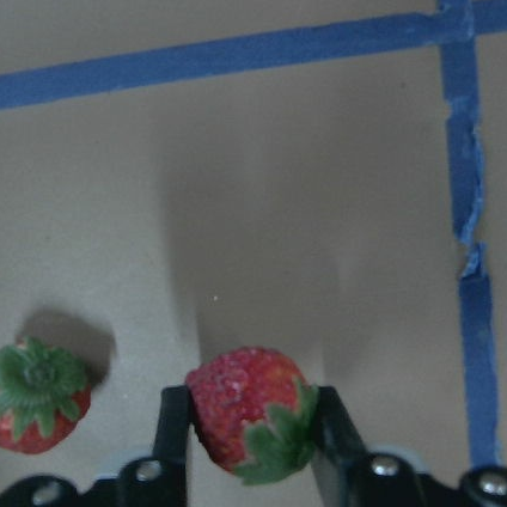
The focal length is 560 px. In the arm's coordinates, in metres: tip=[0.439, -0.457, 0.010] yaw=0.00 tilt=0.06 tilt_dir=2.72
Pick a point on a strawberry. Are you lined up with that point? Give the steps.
Strawberry: at (255, 399)
Where the gripper would land: (249, 421)
Gap right in the picture ≈ 0.002 m
Gap up in the picture ≈ 0.015 m
Picture right, in the arm's axes = (cos(yaw), sin(yaw)) = (cos(0.00), sin(0.00)) = (1.000, 0.000)
Picture up, in the arm's axes = (-sin(yaw), cos(yaw)) = (0.000, 1.000)
Move = gap right · picture right + gap up · picture up = 0.002 · (1.000, 0.000) + 0.015 · (0.000, 1.000) = (0.002, 0.015) m
Target = tip + move = (0.439, -0.457) + (0.002, 0.015) = (0.441, -0.442) m
Distance to move = √(0.002² + 0.015²) = 0.015 m
Lined up (within 0.02 m)? 0.015 < 0.02, so yes
